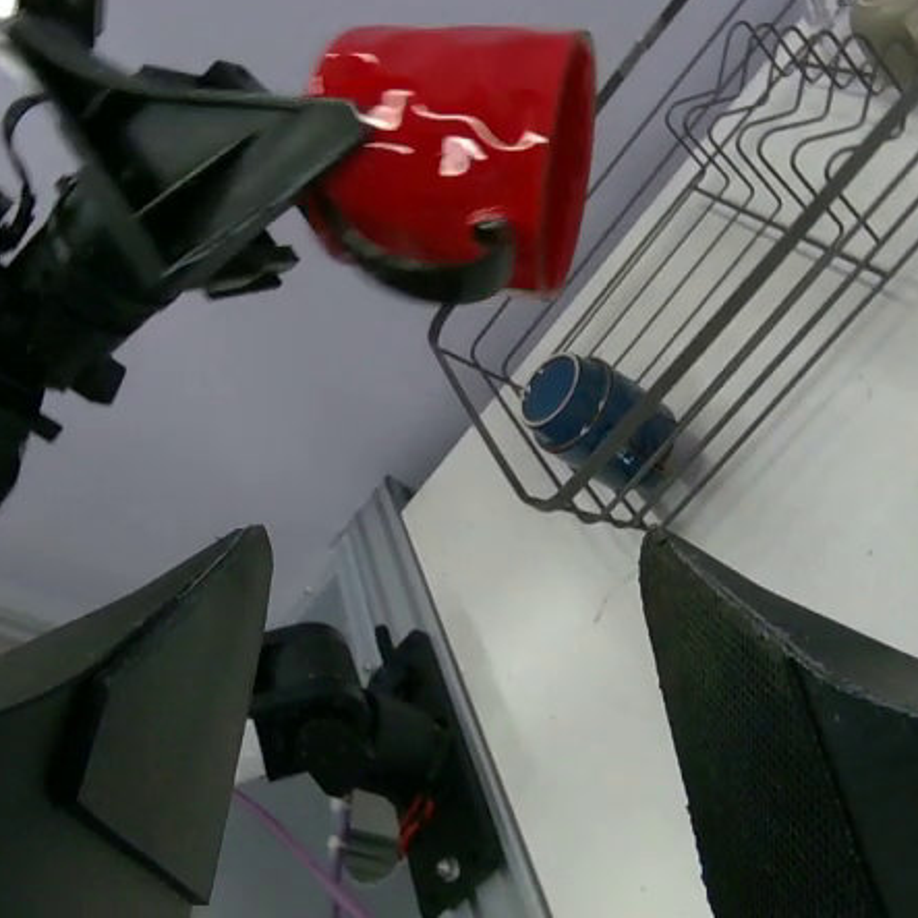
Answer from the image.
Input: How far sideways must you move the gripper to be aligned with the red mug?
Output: Probably 0.6 cm right.
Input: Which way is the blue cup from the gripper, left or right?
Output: Right for the blue cup.
